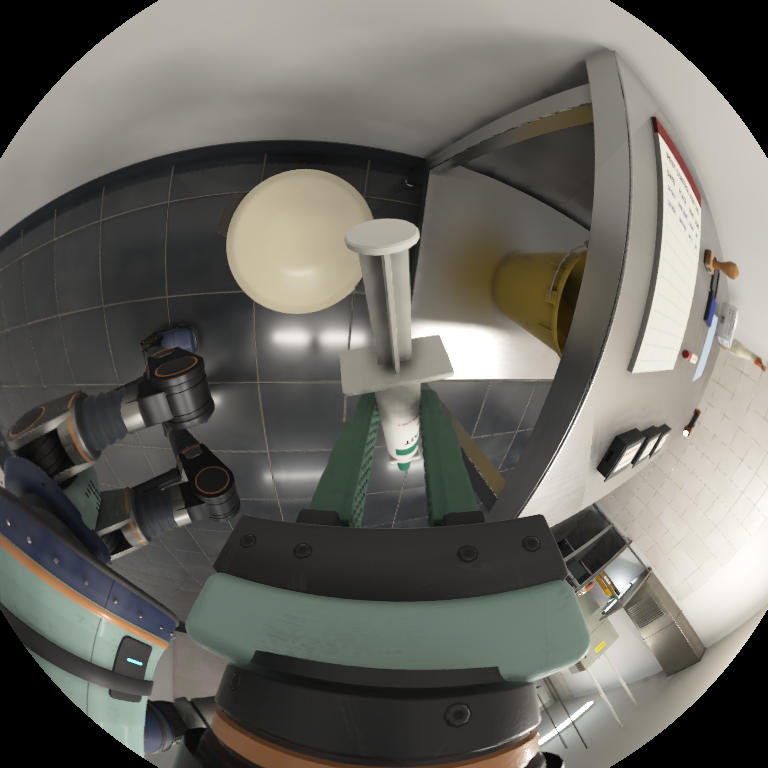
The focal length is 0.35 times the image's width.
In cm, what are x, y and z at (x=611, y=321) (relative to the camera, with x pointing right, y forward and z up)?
(19.1, 16.4, 5.3)

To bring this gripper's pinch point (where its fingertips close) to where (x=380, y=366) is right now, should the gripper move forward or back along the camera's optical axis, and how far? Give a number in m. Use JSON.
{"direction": "back", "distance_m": 0.043}

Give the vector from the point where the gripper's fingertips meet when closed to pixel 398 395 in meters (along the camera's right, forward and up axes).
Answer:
(-0.003, -0.040, 0.006)

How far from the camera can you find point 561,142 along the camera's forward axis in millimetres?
272

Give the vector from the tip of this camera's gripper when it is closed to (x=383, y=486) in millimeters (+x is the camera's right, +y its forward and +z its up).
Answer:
(-12, 1050, -477)

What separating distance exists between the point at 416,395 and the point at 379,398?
0.062 feet

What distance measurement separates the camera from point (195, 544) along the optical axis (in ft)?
3.75

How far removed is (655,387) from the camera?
25.8 cm

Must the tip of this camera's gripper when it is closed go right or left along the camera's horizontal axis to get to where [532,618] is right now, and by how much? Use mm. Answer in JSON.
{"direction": "right", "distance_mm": 17}

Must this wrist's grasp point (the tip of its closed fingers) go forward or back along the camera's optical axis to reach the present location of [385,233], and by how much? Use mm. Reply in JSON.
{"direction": "back", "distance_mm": 96}

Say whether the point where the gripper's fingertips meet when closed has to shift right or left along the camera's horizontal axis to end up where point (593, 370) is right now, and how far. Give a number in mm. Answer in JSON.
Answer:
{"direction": "right", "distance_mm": 176}

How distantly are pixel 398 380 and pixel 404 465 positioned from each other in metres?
0.14

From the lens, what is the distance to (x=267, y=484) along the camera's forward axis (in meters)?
1.04

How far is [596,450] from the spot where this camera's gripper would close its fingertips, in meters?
0.29

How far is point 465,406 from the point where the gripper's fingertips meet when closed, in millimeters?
1005

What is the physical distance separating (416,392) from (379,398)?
19mm

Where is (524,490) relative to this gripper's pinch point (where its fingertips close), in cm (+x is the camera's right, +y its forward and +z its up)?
(15.4, 9.8, -11.2)

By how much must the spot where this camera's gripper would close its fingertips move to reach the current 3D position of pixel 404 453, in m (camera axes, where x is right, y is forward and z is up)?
(0.006, 0.028, -0.040)

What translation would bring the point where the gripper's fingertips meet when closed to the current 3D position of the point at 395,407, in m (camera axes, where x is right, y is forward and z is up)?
(-0.004, -0.030, 0.000)

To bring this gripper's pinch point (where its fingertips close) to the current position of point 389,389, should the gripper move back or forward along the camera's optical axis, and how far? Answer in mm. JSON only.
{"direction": "back", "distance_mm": 44}
